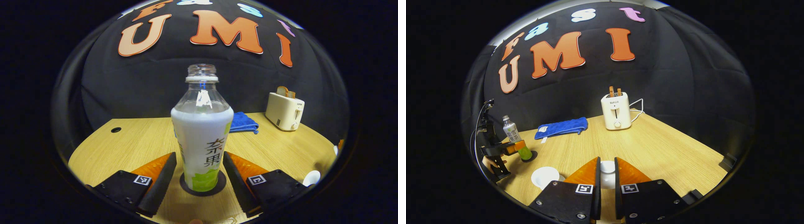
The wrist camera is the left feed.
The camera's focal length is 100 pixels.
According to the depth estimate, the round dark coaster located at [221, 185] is 140 millimetres from the camera.
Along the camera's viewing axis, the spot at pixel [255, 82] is 444 millimetres out.
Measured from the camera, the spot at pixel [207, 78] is 78 millimetres away.
